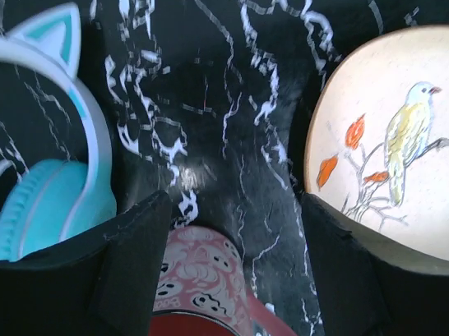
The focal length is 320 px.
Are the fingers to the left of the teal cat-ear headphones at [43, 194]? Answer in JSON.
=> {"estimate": false}
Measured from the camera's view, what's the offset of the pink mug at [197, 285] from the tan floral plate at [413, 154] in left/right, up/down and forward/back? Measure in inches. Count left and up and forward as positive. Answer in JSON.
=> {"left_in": 6.8, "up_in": -3.1, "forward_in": -3.2}
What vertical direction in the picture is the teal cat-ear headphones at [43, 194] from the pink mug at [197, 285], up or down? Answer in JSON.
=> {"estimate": "up"}
